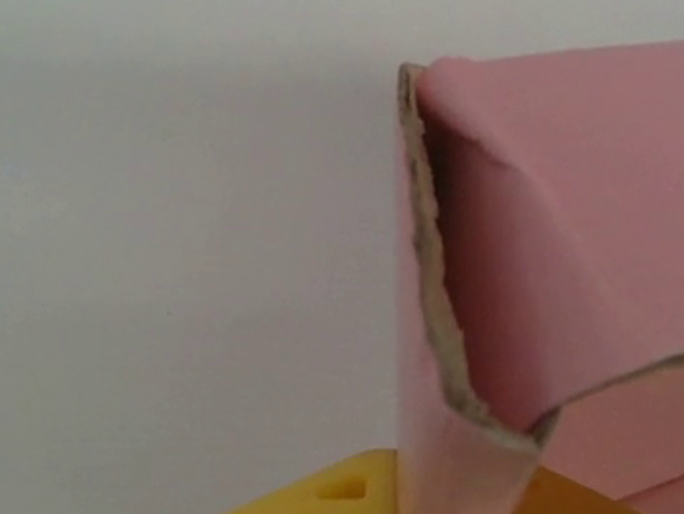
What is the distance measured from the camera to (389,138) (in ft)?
0.91

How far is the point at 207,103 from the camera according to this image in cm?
26.6

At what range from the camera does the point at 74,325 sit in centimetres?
21.9

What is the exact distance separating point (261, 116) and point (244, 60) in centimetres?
2.6

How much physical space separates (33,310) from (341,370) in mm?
87

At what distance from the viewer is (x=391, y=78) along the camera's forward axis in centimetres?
29.2

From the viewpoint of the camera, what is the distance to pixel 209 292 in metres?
0.23

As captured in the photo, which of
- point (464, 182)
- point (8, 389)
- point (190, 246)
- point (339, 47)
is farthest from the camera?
point (339, 47)

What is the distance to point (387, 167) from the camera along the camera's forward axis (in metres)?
0.27

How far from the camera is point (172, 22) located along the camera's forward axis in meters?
0.28

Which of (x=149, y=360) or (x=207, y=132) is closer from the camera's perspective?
(x=149, y=360)

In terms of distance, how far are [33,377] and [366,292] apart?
9.7 cm

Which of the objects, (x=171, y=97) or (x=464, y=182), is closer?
(x=464, y=182)

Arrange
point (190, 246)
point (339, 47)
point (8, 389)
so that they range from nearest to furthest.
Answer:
1. point (8, 389)
2. point (190, 246)
3. point (339, 47)

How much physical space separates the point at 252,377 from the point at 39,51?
0.438 ft

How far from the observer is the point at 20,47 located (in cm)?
26.0

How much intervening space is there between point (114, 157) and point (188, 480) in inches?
4.09

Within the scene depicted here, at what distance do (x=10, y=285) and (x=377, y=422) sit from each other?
110 mm

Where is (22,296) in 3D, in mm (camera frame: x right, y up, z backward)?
(-87, -11, -220)

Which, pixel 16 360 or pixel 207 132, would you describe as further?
pixel 207 132

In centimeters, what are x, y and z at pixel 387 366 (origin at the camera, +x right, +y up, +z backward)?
(1.4, -3.3, -23.4)

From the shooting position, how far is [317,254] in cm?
24.7

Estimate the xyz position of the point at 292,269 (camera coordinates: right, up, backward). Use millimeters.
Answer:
(-15, -4, -242)
